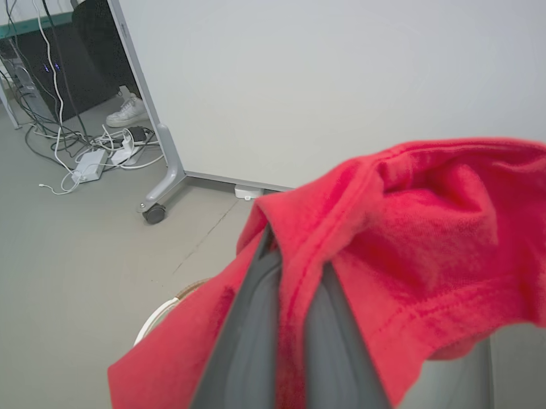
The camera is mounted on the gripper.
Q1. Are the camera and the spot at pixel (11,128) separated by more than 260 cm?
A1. Nope

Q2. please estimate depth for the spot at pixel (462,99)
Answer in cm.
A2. Roughly 50.1 cm.

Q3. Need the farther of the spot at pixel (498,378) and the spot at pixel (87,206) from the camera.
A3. That's the spot at pixel (87,206).

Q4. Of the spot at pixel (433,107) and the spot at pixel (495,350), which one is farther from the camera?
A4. I think the spot at pixel (433,107).

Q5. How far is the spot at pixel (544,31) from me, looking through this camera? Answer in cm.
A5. Depth: 39.1 cm.

